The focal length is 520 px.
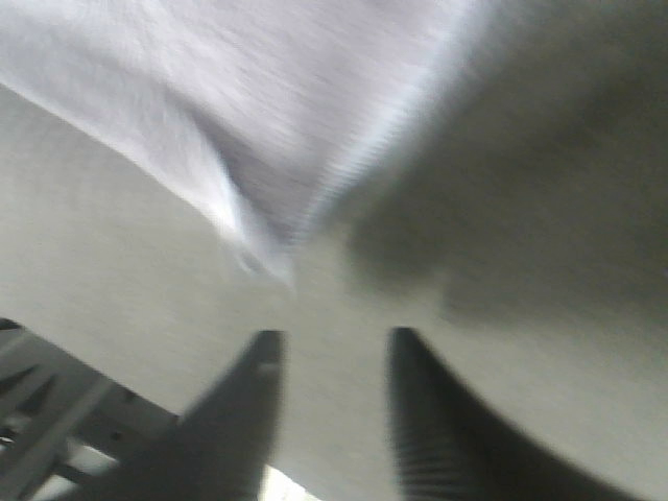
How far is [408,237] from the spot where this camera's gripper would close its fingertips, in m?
0.036

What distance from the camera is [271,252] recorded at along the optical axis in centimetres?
14.6

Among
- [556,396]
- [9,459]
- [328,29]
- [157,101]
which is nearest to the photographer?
[328,29]

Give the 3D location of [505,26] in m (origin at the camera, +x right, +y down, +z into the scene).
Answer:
(0.029, -0.035, 0.090)

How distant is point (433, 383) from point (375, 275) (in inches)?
2.01

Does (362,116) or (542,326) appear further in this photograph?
(542,326)

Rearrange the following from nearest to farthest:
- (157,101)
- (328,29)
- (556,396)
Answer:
(328,29) < (157,101) < (556,396)

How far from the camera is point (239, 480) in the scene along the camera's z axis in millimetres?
67

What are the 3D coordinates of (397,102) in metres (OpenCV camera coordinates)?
(0.013, -0.026, 0.105)

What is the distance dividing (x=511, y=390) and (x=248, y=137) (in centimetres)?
10.3

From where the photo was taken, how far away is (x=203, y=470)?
0.215ft

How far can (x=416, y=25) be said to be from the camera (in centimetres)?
9.5

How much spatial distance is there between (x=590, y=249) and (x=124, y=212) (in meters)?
0.125

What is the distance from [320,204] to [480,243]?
0.039 meters

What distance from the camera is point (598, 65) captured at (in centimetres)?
9.0

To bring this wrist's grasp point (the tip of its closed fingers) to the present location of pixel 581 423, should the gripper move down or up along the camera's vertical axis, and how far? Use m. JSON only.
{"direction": "down", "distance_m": 0.023}

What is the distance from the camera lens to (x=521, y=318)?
13.2 centimetres

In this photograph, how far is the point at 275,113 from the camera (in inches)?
4.57

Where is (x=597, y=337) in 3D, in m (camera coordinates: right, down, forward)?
(0.064, 0.026, 0.128)

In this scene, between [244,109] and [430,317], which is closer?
[244,109]

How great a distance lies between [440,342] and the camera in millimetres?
148

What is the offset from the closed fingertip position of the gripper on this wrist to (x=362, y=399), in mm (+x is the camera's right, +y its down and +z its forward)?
(10, 26, 59)

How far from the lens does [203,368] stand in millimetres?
201

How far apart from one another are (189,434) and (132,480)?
0.041 ft

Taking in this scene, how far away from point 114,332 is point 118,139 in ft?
0.322

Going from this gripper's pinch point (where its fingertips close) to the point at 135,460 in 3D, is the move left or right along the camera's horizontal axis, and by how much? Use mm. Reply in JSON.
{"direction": "left", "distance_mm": 26}
